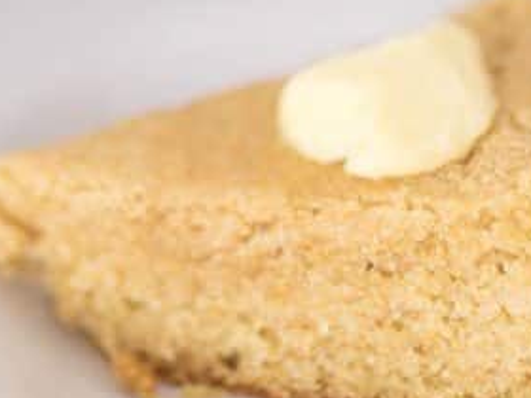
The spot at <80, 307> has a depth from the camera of 36.2 cm.
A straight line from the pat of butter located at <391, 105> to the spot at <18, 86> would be 5.9 cm long.
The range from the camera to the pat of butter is 35.0 cm.
